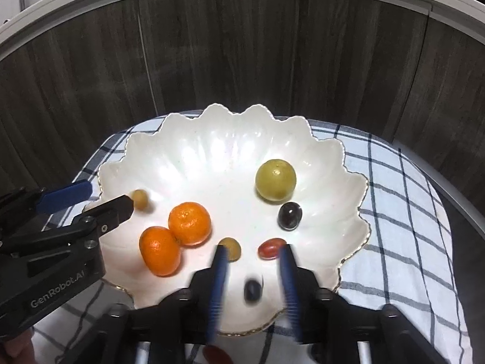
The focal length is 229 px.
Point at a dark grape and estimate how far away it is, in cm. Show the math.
Location: (289, 215)
Opposite edges: (283, 230), (295, 203)
Size in pixels = √((295 - 283)² + (230 - 203)²) = 30 px
Actual size ≈ 3.1 cm
Depth = focal length · actual size / size in pixels = 229 · 3.1 / 30 = 23.7 cm
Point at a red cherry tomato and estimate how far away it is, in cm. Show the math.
Location: (271, 247)
Opposite edges: (263, 259), (276, 238)
Size in pixels = √((276 - 263)² + (259 - 238)²) = 25 px
Actual size ≈ 2.4 cm
Depth = focal length · actual size / size in pixels = 229 · 2.4 / 25 = 22.0 cm
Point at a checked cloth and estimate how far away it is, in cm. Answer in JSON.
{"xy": [398, 231], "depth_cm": 23.9}
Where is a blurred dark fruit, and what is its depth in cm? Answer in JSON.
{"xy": [252, 290], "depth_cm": 18.7}
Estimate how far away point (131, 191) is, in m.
0.242
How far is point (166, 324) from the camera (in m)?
0.060
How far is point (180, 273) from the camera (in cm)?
20.3
